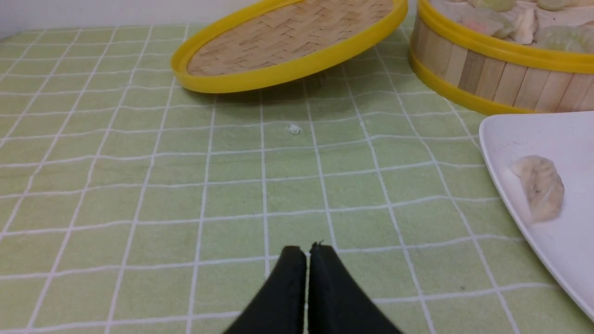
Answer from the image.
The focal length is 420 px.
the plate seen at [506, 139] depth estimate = 35.6 centimeters
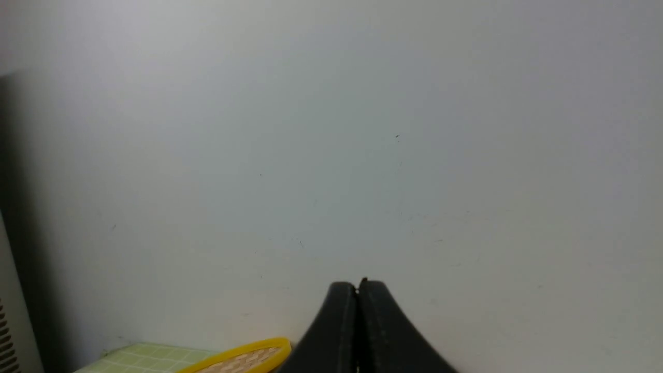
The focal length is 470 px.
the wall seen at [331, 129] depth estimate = 74.7 centimeters
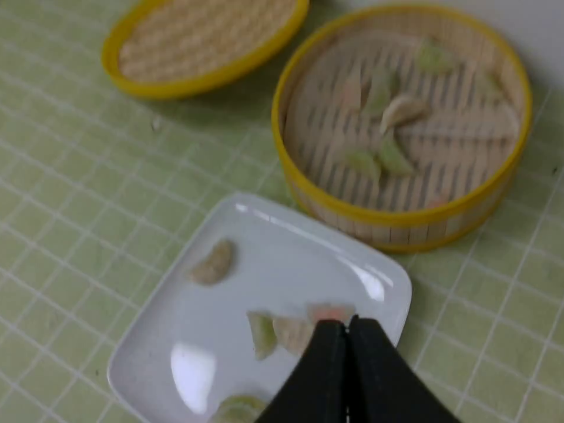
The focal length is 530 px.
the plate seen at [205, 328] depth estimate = 54.8 centimeters
